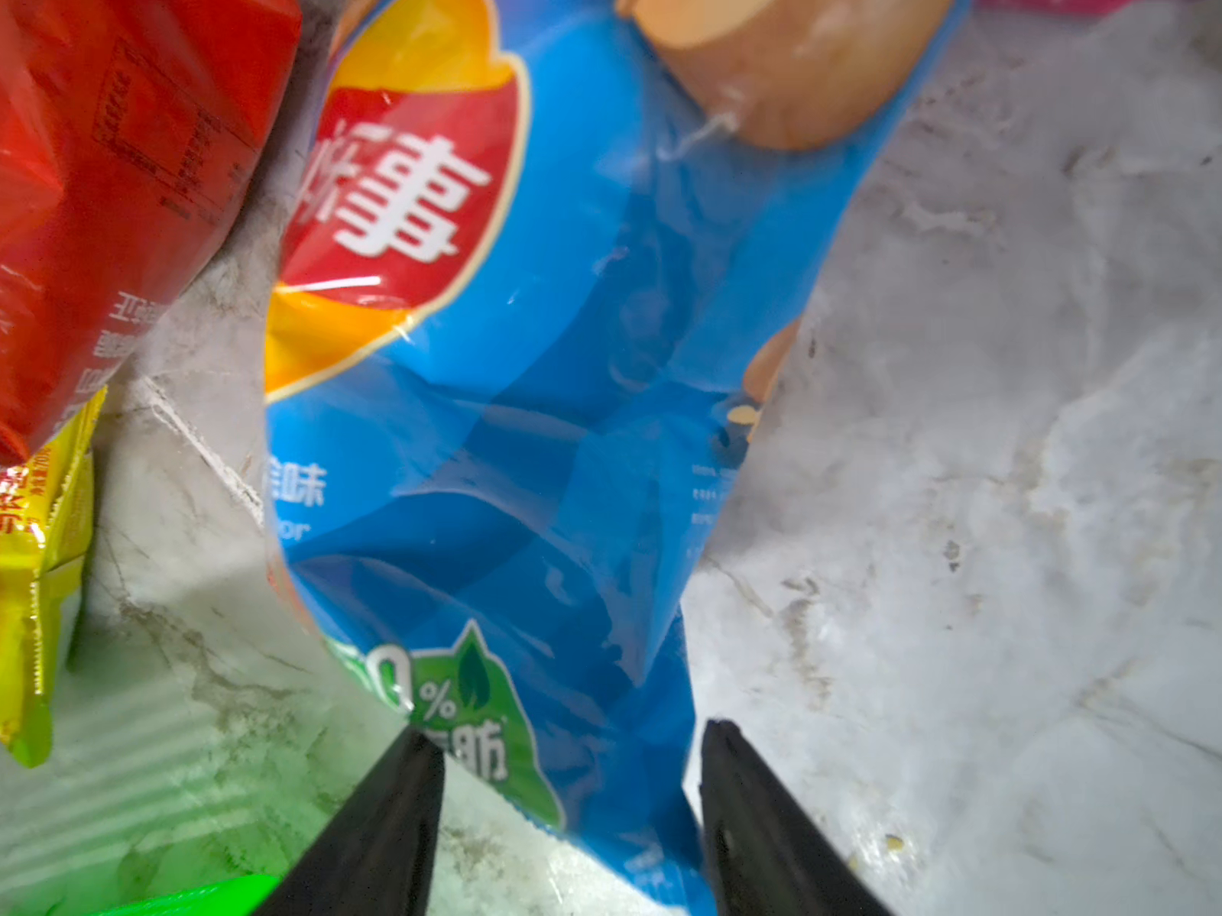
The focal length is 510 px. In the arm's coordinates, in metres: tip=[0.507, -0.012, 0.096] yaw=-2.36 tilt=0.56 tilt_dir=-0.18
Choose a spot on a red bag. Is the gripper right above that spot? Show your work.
Red bag: at (59, 127)
Where the gripper would land: (655, 620)
Gap right in the image ≈ -0.126 m
Gap up in the image ≈ 0.122 m
Image right, in the arm's axes = (cos(yaw), sin(yaw)) = (cos(-2.36), sin(-2.36)) = (-0.710, -0.704)
Image up, in the arm's axes = (-sin(yaw), cos(yaw)) = (0.704, -0.710)
Move = gap right · image right + gap up · image up = -0.126 · (-0.710, -0.704) + 0.122 · (0.704, -0.710) = (0.175, 0.002) m
Goal = tip + move = (0.507, -0.012) + (0.175, 0.002) = (0.682, -0.010) m
Length of the move = √(0.175² + 0.002²) = 0.175 m
Lined up (within 0.02 m)? 0.175 ≥ 0.02, so no
